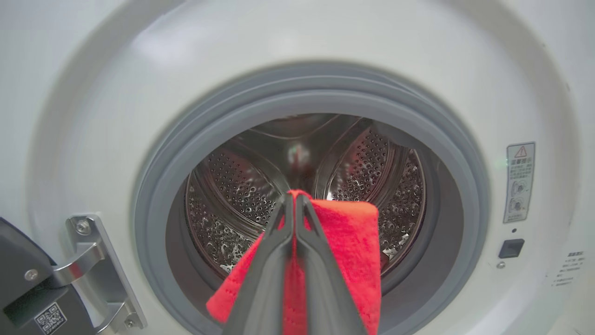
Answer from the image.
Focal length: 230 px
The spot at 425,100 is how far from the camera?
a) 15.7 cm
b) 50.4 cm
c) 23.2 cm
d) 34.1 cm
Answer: a
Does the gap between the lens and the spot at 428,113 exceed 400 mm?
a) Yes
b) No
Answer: b
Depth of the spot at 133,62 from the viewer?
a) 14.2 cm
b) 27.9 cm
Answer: a
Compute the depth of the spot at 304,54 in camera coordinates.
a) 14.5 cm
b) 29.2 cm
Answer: a
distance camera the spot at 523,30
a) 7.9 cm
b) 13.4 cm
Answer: b
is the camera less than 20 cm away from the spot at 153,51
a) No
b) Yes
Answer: b
